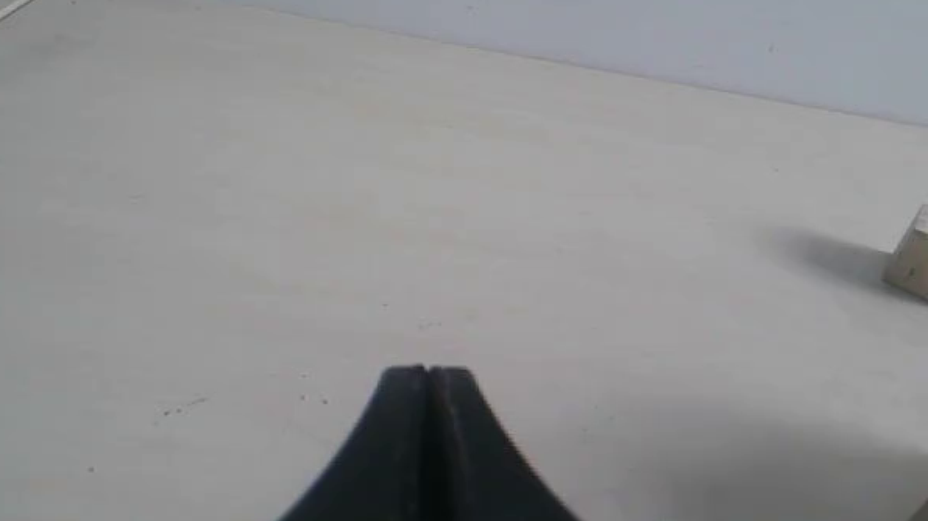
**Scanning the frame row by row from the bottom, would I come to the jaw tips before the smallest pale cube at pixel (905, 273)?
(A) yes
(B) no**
A

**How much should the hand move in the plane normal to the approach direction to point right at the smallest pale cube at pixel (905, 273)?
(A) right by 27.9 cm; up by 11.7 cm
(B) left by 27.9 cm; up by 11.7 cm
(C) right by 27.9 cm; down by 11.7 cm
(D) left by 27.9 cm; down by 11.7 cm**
C

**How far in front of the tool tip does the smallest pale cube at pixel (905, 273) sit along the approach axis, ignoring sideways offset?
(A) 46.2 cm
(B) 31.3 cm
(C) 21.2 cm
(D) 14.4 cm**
B

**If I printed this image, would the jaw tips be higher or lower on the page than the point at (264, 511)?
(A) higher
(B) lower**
A

